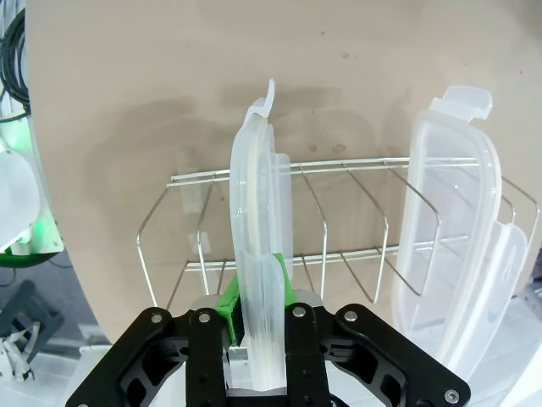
**distance from camera to the surface at x=89, y=139? No need to be exact.**
Around 239 mm

**I'm trying to figure out if the surface at x=289, y=93 or the surface at x=117, y=302 is closer to the camera. Which?**
The surface at x=289, y=93

**What distance is there between the surface at x=190, y=162 and the surface at x=221, y=241? No need to be exact.**
Around 78 mm

**Please tell me the depth of the surface at x=434, y=15 as seen from the camera. No need to be exact.**
Around 209 mm

**Figure out whether the surface at x=145, y=36 or the surface at x=221, y=241 is nearer the camera.**
The surface at x=145, y=36

**depth of the surface at x=190, y=162
No need to be exact.**
Around 253 mm

